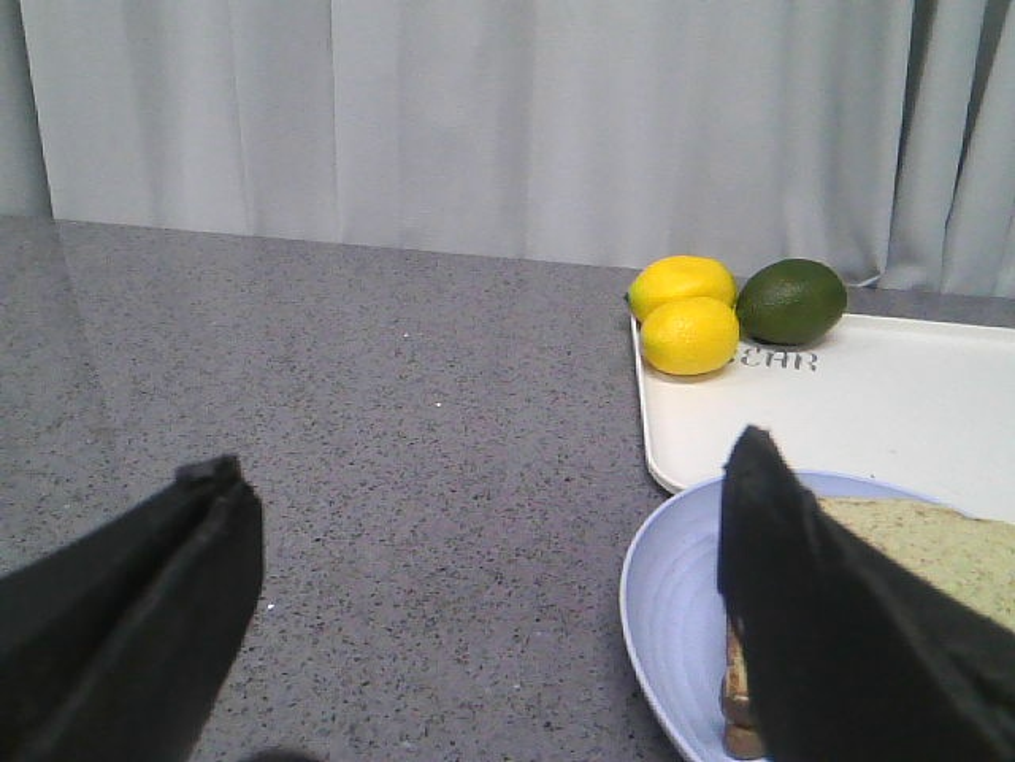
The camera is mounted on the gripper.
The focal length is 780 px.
The real width of the lime at (795, 300) is roughly 8.0 cm.
Of the two, the lime at (795, 300) and the bread at (934, 548), the farther is the lime.
The estimated depth of the plate at (682, 588) from the camera is 37.8 cm.
